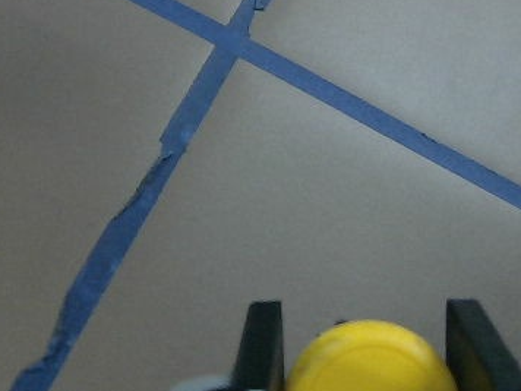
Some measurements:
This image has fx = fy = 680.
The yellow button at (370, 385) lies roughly 3.5 cm from the fingertips.
